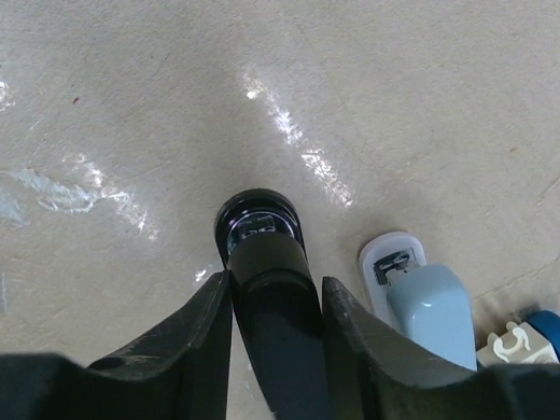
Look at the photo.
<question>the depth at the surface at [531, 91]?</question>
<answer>Estimated at 0.185 m.</answer>
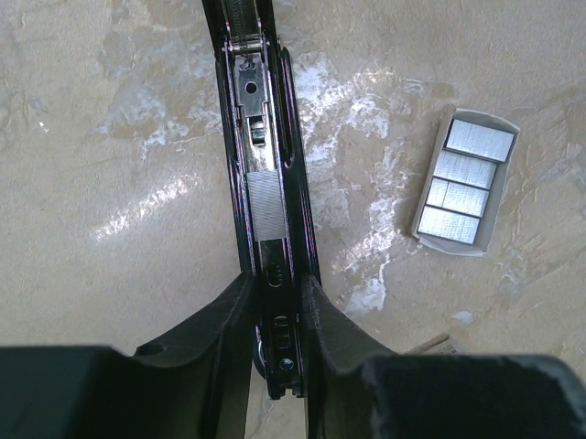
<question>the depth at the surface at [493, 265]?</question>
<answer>Estimated at 0.166 m.</answer>
